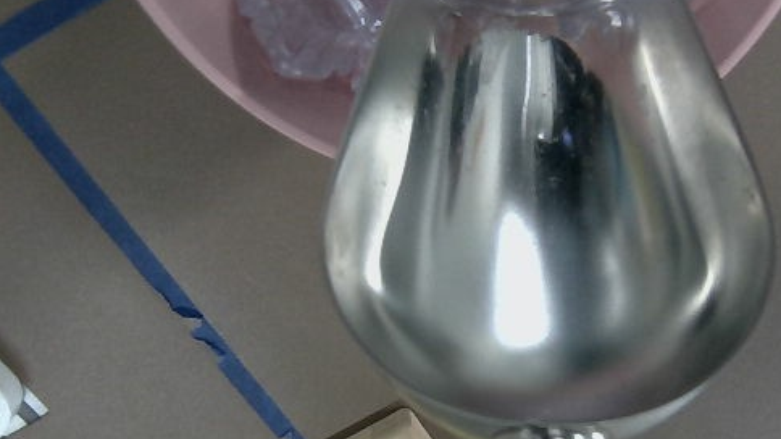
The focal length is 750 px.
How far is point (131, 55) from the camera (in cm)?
27.7
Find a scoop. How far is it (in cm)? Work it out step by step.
Position in the image: (547, 225)
Edge pixels: (397, 383), (771, 230)
Size in the image = √((771 − 397)² + (383 − 230)²) = 404 px
Real size ≈ 6.9 cm
Distance from the camera = focal length × real size ÷ size in the image = 750 × 6.9 ÷ 404 = 12.8 cm
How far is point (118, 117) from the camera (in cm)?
28.6
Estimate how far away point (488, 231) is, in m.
0.120
